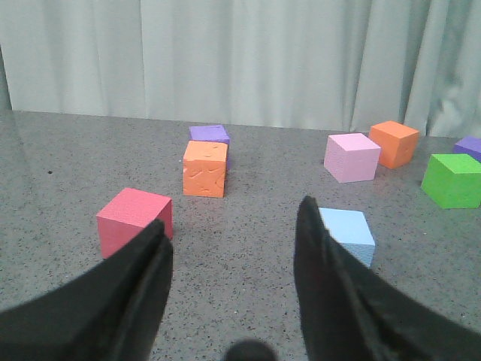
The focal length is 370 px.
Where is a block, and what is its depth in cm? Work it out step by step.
Location: (132, 208)
Edges: (97, 228), (171, 205)
Span in the image = sqrt((171 - 97)**2 + (228 - 205)**2) = 77 px
Real span ~ 8.2 cm
Distance = focal length * real span / span in the image = 370 * 8.2 / 77 = 39.4 cm
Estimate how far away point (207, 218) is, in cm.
50.1
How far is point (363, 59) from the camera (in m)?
0.716
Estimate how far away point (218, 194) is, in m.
0.545
